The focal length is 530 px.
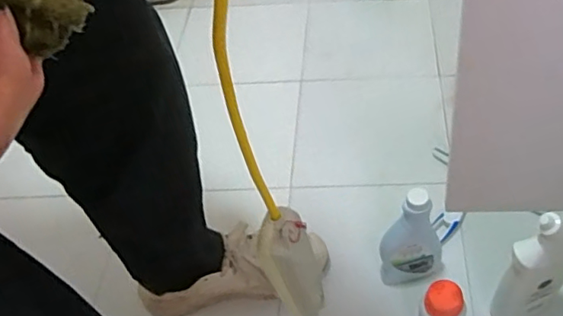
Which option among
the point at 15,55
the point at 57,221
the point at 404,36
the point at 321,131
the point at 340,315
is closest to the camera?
the point at 15,55

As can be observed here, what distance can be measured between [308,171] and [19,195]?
49.3 centimetres

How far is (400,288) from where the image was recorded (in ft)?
2.745

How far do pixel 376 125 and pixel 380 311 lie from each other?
17.13 inches

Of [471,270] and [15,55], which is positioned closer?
[15,55]

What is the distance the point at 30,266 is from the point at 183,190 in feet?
0.626

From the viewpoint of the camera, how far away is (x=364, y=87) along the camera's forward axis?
3.931 ft

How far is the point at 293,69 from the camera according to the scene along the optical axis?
125.4 centimetres

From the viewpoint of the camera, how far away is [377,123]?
1.120 meters

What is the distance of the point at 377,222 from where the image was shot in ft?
3.046

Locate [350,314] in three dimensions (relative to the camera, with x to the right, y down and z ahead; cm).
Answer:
(11.2, 25.2, 82.6)

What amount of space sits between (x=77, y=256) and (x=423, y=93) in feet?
2.465

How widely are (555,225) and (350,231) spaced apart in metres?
0.406

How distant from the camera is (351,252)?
897mm

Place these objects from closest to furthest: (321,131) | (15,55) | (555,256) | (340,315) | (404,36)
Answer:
1. (15,55)
2. (555,256)
3. (340,315)
4. (321,131)
5. (404,36)

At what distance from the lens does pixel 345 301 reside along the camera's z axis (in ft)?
2.766

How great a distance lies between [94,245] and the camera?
38.01 inches

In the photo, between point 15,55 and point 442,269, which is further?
point 442,269

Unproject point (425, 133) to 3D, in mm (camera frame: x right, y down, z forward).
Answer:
(292, -50, 1046)

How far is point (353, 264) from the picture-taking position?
884mm

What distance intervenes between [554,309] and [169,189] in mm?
601

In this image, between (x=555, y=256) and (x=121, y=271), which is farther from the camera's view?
(x=121, y=271)

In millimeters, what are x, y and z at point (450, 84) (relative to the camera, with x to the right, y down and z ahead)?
(375, -162, 1148)
